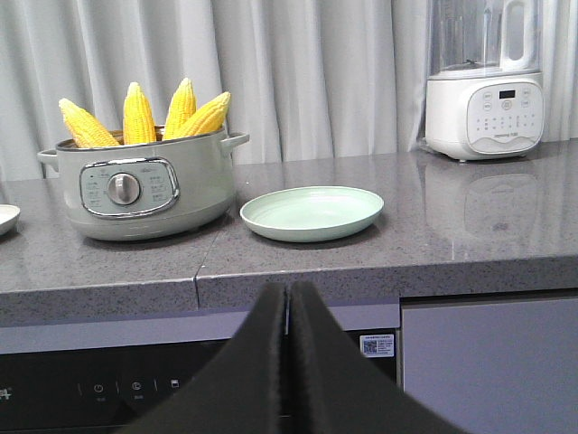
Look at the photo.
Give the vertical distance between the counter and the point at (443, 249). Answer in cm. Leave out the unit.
0.0

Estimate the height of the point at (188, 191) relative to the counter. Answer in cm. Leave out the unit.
6.9

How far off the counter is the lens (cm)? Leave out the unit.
21.1

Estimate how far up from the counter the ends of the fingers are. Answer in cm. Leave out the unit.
14.8

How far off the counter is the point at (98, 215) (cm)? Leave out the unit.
5.3

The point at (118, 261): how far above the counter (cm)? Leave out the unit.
0.0

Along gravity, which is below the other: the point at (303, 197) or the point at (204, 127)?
point at (303, 197)

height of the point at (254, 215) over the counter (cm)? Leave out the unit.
1.6

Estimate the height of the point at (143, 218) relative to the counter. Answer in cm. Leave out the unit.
4.5

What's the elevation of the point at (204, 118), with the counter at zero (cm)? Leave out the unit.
15.2

